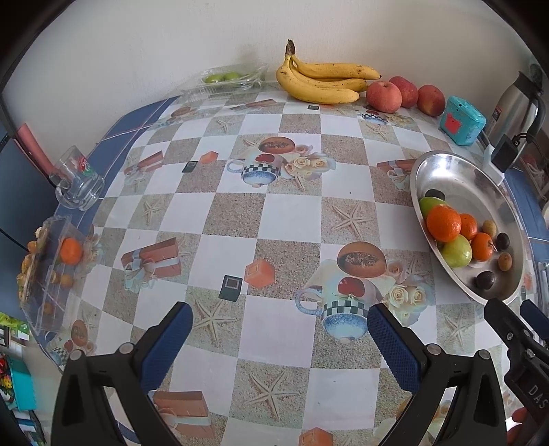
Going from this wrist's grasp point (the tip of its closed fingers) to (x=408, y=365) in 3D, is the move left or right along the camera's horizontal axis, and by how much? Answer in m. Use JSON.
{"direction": "right", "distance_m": 0.052}

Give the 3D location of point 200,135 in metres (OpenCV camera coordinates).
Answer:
(-0.137, -0.187, 0.320)

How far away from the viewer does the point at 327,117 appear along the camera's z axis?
1.019 ft

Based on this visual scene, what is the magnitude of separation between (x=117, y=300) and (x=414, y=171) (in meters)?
0.405

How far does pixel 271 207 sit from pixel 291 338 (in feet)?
0.473

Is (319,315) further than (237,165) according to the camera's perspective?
No

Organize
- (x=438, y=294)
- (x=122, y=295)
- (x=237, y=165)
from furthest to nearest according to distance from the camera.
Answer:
(x=237, y=165), (x=122, y=295), (x=438, y=294)

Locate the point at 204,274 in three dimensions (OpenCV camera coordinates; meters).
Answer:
(-0.078, 0.035, 0.211)

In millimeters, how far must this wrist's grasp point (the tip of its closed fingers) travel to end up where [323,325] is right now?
75

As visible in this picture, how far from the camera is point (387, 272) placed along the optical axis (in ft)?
0.638

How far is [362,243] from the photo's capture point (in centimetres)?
21.2

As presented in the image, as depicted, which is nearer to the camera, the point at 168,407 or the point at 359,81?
the point at 168,407

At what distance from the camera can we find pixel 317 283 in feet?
0.643

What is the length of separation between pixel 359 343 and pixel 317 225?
5.10 inches

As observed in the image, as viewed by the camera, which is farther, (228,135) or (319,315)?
(228,135)

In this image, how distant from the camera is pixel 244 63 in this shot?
37.9 centimetres

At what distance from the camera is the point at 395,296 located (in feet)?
0.596

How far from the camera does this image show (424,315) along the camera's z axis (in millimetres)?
169

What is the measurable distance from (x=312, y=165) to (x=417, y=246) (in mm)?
167

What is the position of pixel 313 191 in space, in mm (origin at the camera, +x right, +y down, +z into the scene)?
(43, -60, 247)

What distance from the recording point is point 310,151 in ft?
0.916

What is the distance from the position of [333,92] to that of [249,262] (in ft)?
1.125

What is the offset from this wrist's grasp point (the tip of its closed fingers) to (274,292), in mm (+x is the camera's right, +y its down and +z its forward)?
(-4, 13, 66)

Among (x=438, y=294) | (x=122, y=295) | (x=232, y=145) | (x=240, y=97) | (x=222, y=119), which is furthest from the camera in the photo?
(x=240, y=97)

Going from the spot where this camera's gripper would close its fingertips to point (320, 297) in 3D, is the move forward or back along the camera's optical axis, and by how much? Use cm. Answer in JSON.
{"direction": "forward", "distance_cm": 5.9}

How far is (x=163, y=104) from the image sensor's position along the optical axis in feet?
1.447

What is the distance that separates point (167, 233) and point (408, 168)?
1.133 feet
